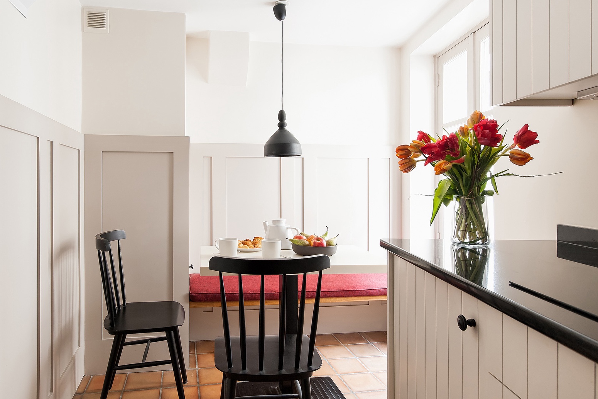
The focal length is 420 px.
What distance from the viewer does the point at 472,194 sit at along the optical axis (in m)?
1.55

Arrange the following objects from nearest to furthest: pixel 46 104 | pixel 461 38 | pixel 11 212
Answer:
pixel 11 212 < pixel 46 104 < pixel 461 38

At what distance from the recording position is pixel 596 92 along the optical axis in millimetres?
1427

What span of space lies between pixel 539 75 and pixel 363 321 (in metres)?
2.45

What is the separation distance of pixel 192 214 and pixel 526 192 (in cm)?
244

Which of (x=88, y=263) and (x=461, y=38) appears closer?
(x=88, y=263)

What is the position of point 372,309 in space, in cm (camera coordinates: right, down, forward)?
(60, 89, 341)

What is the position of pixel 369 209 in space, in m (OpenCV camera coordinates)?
(0.62, 0.09, 3.70)

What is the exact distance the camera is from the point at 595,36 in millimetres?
1180

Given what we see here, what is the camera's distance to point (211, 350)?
2.98 metres

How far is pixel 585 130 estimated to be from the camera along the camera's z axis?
1.68 meters

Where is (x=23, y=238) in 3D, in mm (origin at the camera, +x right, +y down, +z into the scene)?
(-1096, 155, 1687)

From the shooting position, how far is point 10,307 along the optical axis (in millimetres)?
1554

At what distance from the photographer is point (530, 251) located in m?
1.50

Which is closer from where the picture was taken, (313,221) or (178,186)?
(178,186)

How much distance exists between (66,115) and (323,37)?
80.8 inches

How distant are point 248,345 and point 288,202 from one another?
1891 mm

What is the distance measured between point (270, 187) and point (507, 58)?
227cm

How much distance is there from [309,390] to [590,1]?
1.58 metres

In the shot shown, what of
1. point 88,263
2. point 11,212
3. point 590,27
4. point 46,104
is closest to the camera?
point 590,27

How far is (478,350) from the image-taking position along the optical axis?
1032 millimetres

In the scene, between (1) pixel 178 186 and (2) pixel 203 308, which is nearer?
(1) pixel 178 186

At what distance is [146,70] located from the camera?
9.21 ft
